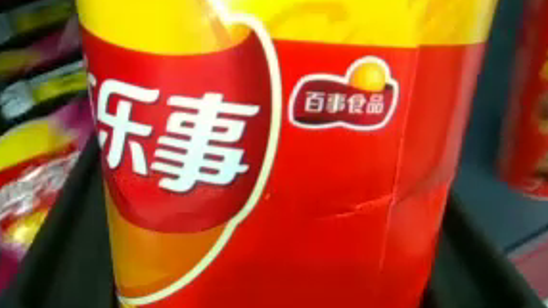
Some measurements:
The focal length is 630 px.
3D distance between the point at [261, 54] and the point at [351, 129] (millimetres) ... 12
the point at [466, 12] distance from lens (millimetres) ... 63
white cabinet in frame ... no
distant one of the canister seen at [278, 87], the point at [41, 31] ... point at [41, 31]
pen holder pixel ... not in frame
